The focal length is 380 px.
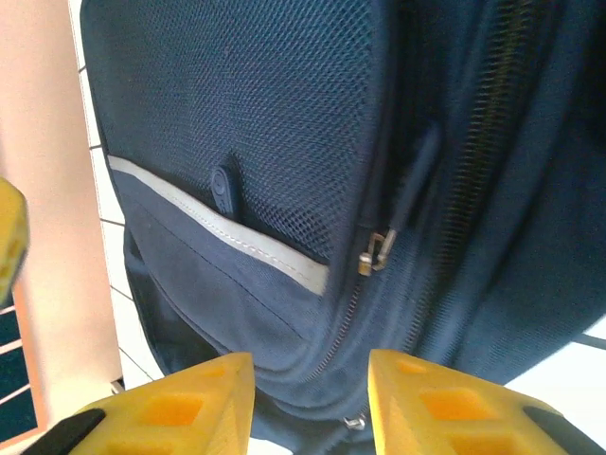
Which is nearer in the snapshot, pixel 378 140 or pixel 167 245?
pixel 378 140

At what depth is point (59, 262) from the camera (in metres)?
0.566

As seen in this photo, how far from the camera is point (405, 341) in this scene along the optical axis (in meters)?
0.115

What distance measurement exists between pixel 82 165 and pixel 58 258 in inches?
5.77

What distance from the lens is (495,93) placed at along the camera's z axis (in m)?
0.086

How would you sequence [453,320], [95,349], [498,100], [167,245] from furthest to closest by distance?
1. [95,349]
2. [167,245]
3. [453,320]
4. [498,100]

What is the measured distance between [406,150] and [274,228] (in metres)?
0.050

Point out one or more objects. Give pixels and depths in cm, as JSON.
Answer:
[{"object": "zip", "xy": [471, 161], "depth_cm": 9.3}]

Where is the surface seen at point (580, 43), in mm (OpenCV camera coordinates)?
(59, -40, 79)

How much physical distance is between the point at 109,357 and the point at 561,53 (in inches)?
28.67

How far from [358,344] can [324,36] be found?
9.2cm

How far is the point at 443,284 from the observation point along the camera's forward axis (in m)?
0.105

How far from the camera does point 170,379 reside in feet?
0.244

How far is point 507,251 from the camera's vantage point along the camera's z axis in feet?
0.320

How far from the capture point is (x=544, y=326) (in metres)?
0.099

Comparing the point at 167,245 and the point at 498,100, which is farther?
the point at 167,245

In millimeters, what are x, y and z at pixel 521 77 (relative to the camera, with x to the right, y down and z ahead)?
(49, -35, 83)

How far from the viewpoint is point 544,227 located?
9.3cm
